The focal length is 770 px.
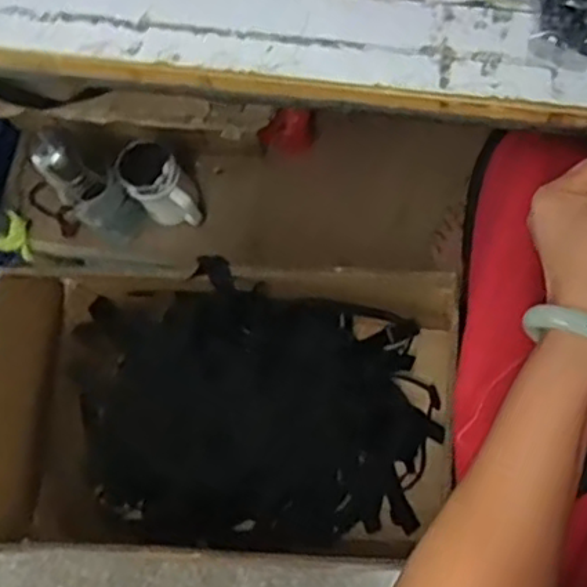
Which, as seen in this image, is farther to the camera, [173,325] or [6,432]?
[173,325]

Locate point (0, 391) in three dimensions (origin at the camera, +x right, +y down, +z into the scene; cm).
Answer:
(-31.6, 10.6, 93.0)

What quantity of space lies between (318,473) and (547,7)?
777 millimetres

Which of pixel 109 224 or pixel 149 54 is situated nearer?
pixel 149 54

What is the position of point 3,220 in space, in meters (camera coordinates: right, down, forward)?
(-0.390, -0.104, 1.142)

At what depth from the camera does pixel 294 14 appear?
56.2 cm

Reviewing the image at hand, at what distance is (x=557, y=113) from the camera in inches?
20.24

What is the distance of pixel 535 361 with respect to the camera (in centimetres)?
38.7

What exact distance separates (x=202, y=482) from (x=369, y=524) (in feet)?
0.820

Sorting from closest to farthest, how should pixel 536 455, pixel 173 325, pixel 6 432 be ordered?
pixel 536 455 → pixel 6 432 → pixel 173 325

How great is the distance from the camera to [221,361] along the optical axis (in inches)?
43.95

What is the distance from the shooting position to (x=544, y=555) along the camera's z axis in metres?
0.357

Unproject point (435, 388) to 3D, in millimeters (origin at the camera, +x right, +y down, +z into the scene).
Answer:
(220, 145, 1167)

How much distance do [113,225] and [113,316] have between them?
0.136m

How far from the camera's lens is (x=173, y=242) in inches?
45.67

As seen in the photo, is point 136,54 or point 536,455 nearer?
point 536,455

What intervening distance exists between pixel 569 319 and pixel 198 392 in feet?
2.682

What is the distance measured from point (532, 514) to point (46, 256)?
3.198 feet

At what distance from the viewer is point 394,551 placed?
1.124 metres

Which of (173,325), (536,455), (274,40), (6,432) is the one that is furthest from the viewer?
(173,325)

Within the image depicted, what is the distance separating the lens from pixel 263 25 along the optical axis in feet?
1.856

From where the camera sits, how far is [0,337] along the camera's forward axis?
3.037 ft

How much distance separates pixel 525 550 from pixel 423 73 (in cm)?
33.0
